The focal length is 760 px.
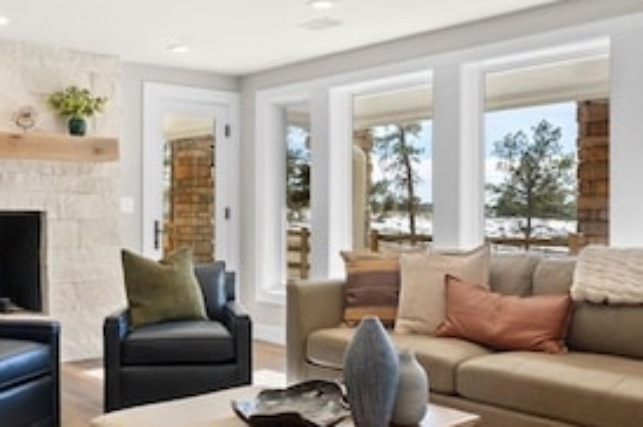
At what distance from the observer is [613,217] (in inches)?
165

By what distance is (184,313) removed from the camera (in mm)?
4006

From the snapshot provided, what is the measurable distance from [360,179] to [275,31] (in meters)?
1.44

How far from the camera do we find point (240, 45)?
5341mm

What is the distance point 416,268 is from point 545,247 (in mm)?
1166

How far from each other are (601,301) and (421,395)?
148cm

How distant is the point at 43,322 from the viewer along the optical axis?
11.6ft

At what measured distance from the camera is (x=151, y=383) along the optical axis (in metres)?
3.68

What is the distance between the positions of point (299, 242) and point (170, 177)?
120cm

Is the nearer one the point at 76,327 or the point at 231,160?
the point at 76,327

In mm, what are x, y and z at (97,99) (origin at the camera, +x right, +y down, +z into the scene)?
(-1655, -836, 5492)

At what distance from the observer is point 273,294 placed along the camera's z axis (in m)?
6.31

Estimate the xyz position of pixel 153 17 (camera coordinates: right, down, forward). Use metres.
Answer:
(-1.02, -1.18, 4.53)

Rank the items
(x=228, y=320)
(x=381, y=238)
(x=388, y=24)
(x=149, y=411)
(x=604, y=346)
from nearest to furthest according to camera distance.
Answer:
(x=149, y=411) < (x=604, y=346) < (x=228, y=320) < (x=388, y=24) < (x=381, y=238)

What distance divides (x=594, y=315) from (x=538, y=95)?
1810 mm

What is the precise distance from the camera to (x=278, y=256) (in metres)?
6.41

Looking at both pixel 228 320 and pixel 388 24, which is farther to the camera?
pixel 388 24

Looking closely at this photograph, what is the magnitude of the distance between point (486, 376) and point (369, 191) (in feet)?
9.31

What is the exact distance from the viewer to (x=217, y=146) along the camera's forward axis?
6407 mm

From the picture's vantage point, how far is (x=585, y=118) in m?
4.51

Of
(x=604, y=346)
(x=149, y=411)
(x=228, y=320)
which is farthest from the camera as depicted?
(x=228, y=320)

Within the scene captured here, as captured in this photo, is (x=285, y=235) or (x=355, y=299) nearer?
(x=355, y=299)

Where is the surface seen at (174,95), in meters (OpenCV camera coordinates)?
(-1.20, -0.96, 6.10)
